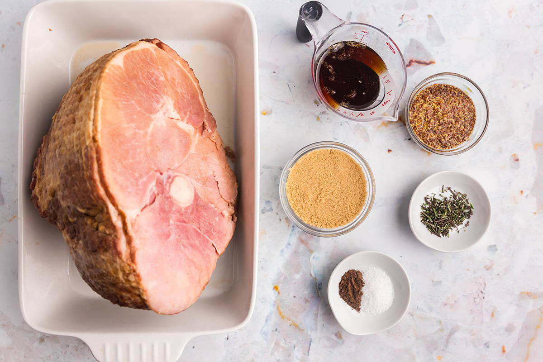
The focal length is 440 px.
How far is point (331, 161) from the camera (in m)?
0.471
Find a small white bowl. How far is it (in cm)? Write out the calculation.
Pixel: (474, 221)
Endpoints: (448, 171), (455, 251)
Apparent size = √((455 - 448)² + (251 - 171)²) = 80 px
Physical size ≈ 9.0 cm
Distance = focal length · physical size / apparent size = 440 · 9.0 / 80 = 49.5 cm
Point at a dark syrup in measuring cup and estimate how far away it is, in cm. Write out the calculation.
Pixel: (350, 75)
Endpoints: (340, 41), (361, 109)
Apparent size = √((361 - 340)² + (109 - 41)²) = 71 px
Physical size ≈ 7.4 cm
Distance = focal length · physical size / apparent size = 440 · 7.4 / 71 = 45.9 cm
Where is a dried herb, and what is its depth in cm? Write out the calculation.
Pixel: (445, 211)
Endpoints: (421, 221), (469, 202)
Apparent size = √((469 - 421)² + (221 - 202)²) = 52 px
Physical size ≈ 5.7 cm
Distance = focal length · physical size / apparent size = 440 · 5.7 / 52 = 48.2 cm
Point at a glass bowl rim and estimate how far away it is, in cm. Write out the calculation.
Pixel: (341, 228)
Endpoints: (296, 226), (359, 153)
Apparent size = √((359 - 296)² + (226 - 153)²) = 96 px
Physical size ≈ 10.3 cm
Distance = focal length · physical size / apparent size = 440 · 10.3 / 96 = 47.2 cm
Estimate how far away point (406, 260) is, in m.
0.495
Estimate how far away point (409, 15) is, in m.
0.491
